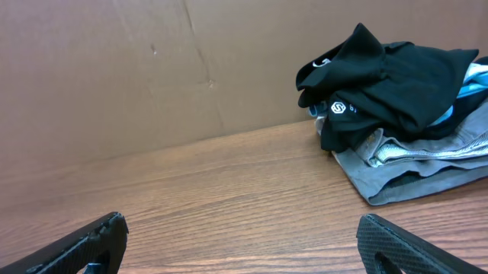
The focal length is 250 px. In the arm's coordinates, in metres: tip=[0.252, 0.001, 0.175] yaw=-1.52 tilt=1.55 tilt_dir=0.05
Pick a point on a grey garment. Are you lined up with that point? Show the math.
Grey garment: at (443, 174)
Going straight down, the gripper lands: below the image
Error right in the image ≈ 0.225 m
Error up in the image ≈ 0.191 m
Image right, in the arm's axes = (cos(yaw), sin(yaw)) = (cos(-1.52), sin(-1.52)) = (0.051, -0.999)
Image up, in the arm's axes = (-sin(yaw), cos(yaw)) = (0.999, 0.051)
Move = error right × image right + error up × image up = 0.225 × (0.051, -0.999) + 0.191 × (0.999, 0.051) = (0.202, -0.215) m
Target = tip + move = (0.252, 0.001) + (0.202, -0.215) = (0.454, -0.214) m
Length of the move = √(0.202² + (-0.215)²) = 0.295 m
Lined up (within 0.02 m)? 0.295 ≥ 0.02, so no
